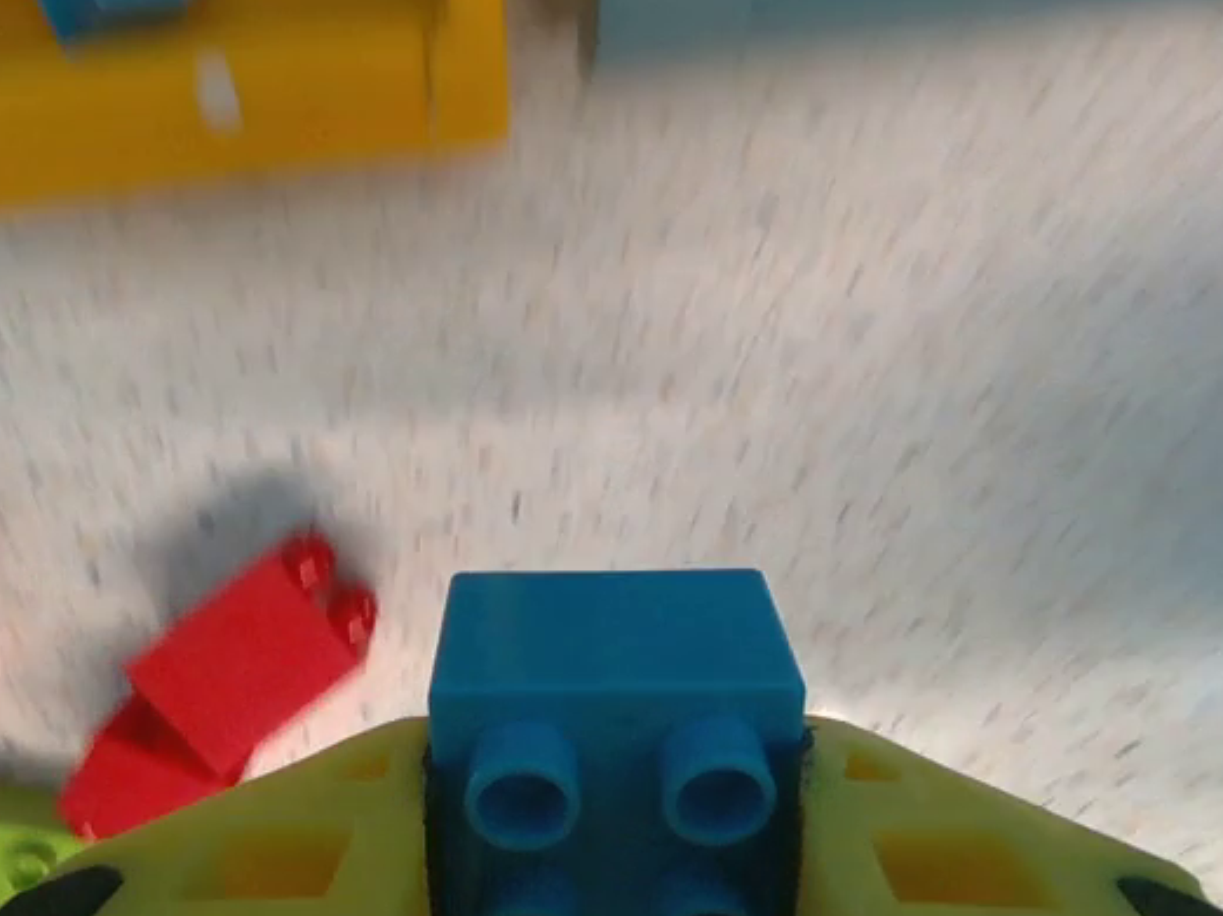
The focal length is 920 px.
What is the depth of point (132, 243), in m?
0.207
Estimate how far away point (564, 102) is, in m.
0.220
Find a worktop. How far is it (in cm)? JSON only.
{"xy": [907, 346], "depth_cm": 23.9}
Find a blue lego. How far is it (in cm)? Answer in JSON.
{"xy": [613, 677], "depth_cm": 7.9}
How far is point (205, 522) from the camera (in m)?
0.214
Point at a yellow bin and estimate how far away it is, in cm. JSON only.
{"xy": [205, 99], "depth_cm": 17.0}
